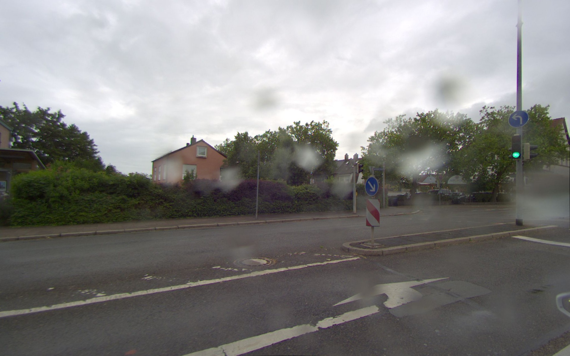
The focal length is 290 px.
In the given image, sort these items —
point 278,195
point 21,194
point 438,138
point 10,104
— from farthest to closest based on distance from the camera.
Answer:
1. point 10,104
2. point 438,138
3. point 278,195
4. point 21,194

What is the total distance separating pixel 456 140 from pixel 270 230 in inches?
1327

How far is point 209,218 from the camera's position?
502 inches

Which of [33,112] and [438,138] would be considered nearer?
[438,138]

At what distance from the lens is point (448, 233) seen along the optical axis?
7.88m

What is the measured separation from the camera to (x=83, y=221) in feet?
37.3

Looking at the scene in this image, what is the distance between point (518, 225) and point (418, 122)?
32.3 meters

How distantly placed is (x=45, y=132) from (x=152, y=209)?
5411 centimetres

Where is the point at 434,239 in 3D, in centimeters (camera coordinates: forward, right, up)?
(705, 355, -139)

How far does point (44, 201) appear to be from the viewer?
11.3m

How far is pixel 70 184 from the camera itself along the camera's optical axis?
11.7m

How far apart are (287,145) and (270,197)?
73.8 ft

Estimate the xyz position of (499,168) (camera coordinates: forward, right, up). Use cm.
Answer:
(3502, 2545, 131)

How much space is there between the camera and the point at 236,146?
38.9 metres

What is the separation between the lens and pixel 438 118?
37.1 meters

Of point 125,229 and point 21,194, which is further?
point 21,194

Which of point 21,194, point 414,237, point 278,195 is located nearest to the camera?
point 414,237

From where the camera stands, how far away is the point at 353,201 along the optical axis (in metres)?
6.69

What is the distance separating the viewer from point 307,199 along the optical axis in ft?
58.4

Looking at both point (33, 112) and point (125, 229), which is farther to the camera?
point (33, 112)

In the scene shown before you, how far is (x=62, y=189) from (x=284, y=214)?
9203mm

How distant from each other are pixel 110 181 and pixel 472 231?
14013 mm

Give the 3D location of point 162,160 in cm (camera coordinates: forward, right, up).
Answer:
(4314, -1834, 281)
